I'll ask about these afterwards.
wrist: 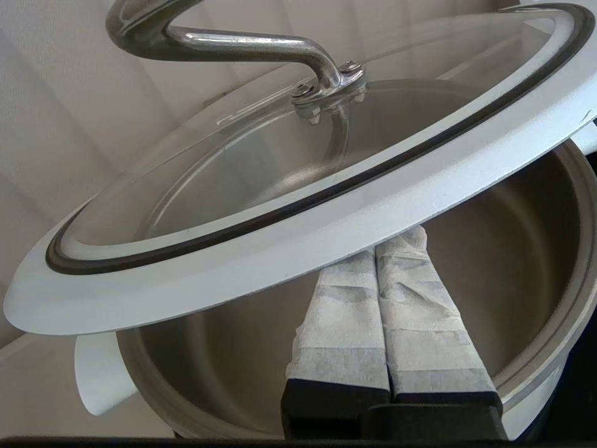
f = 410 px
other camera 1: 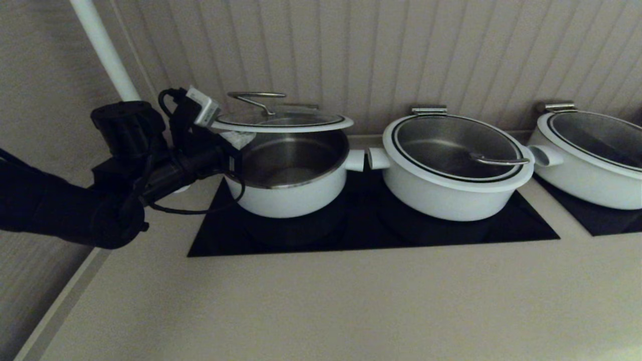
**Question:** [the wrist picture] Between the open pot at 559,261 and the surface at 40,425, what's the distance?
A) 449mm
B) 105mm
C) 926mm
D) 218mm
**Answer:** A)

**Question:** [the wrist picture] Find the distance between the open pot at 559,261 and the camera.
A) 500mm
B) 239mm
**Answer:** B)

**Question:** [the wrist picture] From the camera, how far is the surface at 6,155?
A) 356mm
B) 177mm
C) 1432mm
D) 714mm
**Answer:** A)

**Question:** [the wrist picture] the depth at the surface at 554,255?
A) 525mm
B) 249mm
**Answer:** B)

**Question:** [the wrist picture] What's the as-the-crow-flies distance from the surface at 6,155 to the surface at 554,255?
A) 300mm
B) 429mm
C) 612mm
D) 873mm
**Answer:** B)

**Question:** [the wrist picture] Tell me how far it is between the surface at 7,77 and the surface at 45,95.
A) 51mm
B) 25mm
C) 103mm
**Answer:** B)

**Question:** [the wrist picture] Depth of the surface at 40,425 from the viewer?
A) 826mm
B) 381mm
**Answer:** B)

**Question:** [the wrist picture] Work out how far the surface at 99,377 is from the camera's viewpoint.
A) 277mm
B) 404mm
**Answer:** A)

